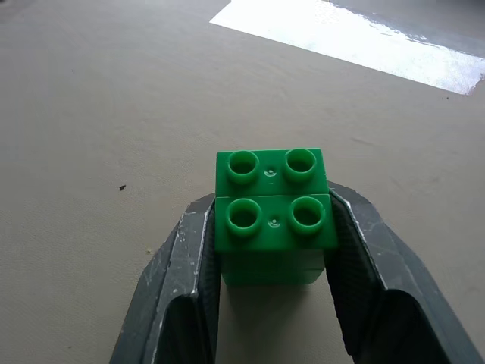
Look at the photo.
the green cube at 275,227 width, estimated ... 3.0 centimeters
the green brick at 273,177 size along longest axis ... 3.0 centimeters
